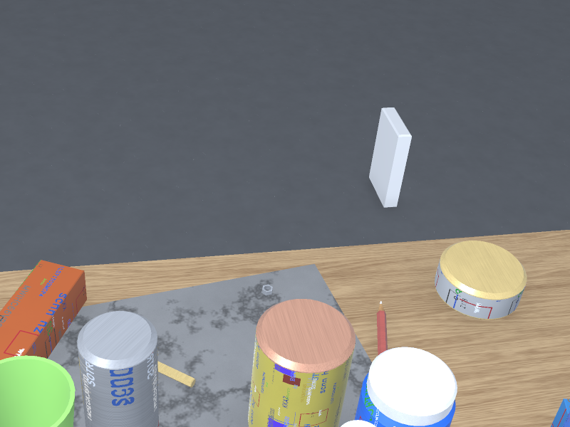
nearer the camera, the spot at 372,239 or the spot at 337,304 ... the spot at 337,304
depth of the jar at 407,391 ... 0.57 m
camera range to the can at 300,365 ... 0.57 m
the spot at 161,50 camera range ... 2.81 m
the spot at 169,122 to the spot at 161,50 dist ... 0.48 m
estimated depth of the spot at 169,122 ... 2.44 m
viewer distance to the spot at 13,166 ... 2.20 m
